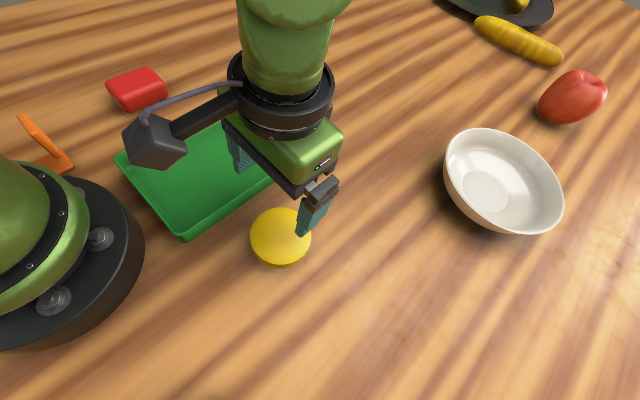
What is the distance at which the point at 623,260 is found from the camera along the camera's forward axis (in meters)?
0.431

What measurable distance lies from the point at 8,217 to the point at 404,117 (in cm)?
50.2

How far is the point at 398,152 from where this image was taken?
1.505 ft

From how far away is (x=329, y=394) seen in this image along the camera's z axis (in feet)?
0.947

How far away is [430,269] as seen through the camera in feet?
1.219

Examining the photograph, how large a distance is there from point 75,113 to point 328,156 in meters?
0.405

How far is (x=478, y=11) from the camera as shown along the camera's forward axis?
692mm

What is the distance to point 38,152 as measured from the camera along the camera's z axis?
0.358 metres

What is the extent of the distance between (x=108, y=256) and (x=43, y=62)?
0.372m

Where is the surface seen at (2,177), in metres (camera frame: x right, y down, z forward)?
(-0.223, -0.016, 0.197)

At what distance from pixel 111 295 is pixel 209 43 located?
0.442m

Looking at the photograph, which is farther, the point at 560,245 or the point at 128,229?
the point at 560,245

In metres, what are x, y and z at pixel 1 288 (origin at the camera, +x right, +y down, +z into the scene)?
(-0.227, 0.063, 0.200)

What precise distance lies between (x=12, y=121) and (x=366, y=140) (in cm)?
49.1

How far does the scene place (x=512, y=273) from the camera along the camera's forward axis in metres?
0.389

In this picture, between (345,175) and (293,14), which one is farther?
(345,175)

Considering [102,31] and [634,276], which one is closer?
[634,276]

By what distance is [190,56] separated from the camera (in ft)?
1.586

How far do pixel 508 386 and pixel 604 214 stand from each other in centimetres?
35.4

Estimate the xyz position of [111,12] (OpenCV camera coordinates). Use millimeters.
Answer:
(-373, -335, 502)

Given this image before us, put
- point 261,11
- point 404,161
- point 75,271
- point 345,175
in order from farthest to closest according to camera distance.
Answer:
point 404,161 → point 345,175 → point 75,271 → point 261,11

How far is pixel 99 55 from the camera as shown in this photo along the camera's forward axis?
0.451m

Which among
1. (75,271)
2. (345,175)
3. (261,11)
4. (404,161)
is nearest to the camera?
(261,11)
